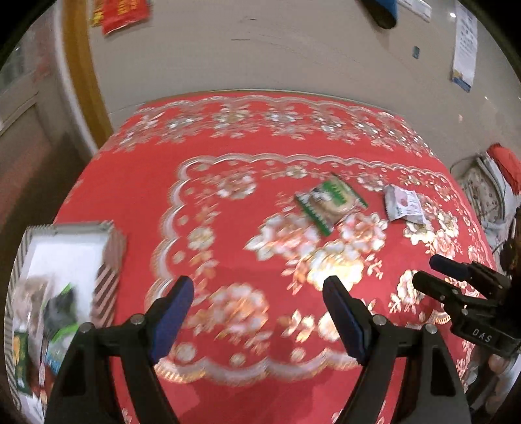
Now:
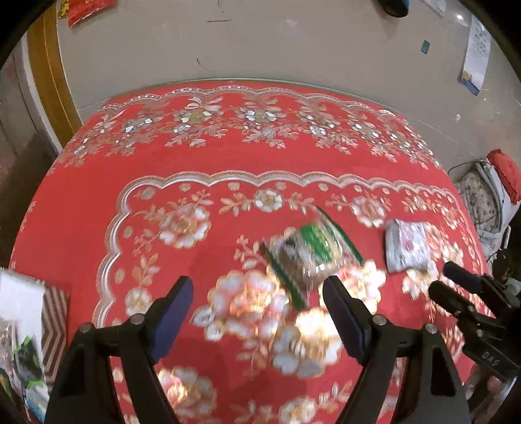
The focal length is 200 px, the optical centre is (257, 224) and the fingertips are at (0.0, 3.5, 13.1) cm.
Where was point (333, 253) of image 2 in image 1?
[348, 199]
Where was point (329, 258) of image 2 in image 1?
[345, 201]
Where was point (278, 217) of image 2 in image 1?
[304, 182]
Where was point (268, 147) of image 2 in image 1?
[291, 139]
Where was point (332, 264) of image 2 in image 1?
[348, 206]
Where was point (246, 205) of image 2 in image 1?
[280, 174]
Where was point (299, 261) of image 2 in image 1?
[323, 201]
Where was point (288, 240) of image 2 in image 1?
[314, 189]
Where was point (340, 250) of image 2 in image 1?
[352, 199]
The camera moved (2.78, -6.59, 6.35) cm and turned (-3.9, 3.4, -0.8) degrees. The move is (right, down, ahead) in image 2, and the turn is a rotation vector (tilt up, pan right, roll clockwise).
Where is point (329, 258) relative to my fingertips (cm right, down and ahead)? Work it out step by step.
Match in image 1: (345, 201)
Lens distortion: small
With the camera's turn undone = (345, 201) rotated by (3.9, -3.4, 0.8) degrees = (332, 189)
Shift in y = 189 - 258 = -69 px
Pixels from centre = 189 - 224 = -35 px
Depth = (focal length * move down - pixels from centre * move ahead) / shift = (200 * (-6.59) - (-35) * 6.35) / (-69) = (-1318 - (-222.25)) / (-69) = -1095.75 / (-69) = 15.9 cm
Right of the camera ~ 6.0 cm
Down from the camera ~ 2.8 cm
From the fingertips = (right, down, depth) - fingertips = (6.0, 2.8, 15.9) - (0.0, 3.5, 13.1) = (6.0, -0.7, 2.8) cm
Between the fingers? no
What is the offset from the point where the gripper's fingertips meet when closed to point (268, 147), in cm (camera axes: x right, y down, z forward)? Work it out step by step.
Match in image 1: (291, 139)
Lens distortion: too large to triangulate
Depth by eye ~ 24.5 cm
Right of the camera ~ 1.4 cm
Down from the camera ~ -9.9 cm
From the fingertips = (right, down, depth) - fingertips = (1.4, -9.9, 24.5) - (0.0, 3.5, 13.1) = (1.4, -13.4, 11.4) cm
Between the fingers? no
